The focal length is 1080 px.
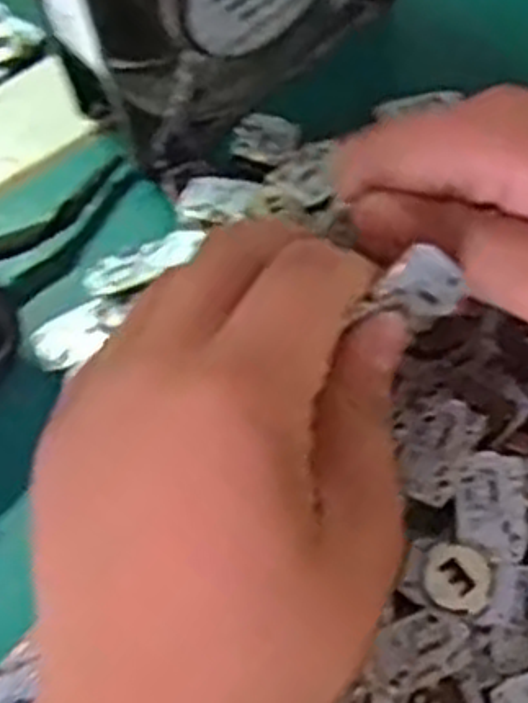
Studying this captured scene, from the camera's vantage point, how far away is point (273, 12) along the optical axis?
34.9cm

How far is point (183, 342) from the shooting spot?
8.54 inches

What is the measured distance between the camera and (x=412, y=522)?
0.946ft

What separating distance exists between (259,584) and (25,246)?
18.9 centimetres

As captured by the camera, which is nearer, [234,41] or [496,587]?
[496,587]

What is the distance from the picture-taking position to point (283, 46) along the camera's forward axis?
0.375 meters

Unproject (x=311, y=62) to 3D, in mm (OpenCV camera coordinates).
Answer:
(18, -105, 392)

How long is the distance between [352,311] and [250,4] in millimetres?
145

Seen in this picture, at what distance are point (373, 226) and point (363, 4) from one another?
0.161 meters

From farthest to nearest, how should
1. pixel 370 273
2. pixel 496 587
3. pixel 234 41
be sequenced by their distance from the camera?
1. pixel 234 41
2. pixel 496 587
3. pixel 370 273

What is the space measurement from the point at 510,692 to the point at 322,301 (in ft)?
0.416

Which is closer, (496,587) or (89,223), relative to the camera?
(496,587)

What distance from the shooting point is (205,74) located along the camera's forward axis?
0.358 meters

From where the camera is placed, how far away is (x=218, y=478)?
0.675 ft

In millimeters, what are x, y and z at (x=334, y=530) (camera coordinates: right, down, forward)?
(14, 36, 216)

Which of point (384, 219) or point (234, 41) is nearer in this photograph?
point (384, 219)

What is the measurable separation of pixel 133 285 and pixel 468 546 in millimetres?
133

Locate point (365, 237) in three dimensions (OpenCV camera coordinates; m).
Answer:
(0.024, -0.027, 0.255)

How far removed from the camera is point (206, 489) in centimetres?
20.7

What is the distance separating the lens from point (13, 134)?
0.393 meters

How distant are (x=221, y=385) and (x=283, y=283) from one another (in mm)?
28

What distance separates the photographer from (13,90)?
0.400 meters

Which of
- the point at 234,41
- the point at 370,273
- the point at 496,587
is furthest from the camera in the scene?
the point at 234,41
